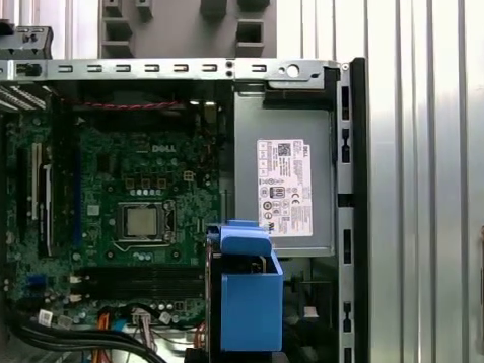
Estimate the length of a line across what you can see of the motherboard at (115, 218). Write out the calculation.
True size ≈ 24.2 cm
Endpoints: (7, 217), (219, 219)
Size in pixels = √((219 − 7)² + (219 − 217)²) = 212 px
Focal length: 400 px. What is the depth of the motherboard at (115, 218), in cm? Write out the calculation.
Distance = focal length × true size ÷ size in pixels = 400 × 24.2 ÷ 212 = 45.7 cm
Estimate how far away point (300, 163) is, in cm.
32.1
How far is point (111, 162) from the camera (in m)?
0.458
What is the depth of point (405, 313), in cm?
48.1
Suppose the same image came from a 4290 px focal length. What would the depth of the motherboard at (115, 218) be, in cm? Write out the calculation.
Distance = focal length × true size ÷ size in pixels = 4290 × 24.2 ÷ 212 = 489.7 cm
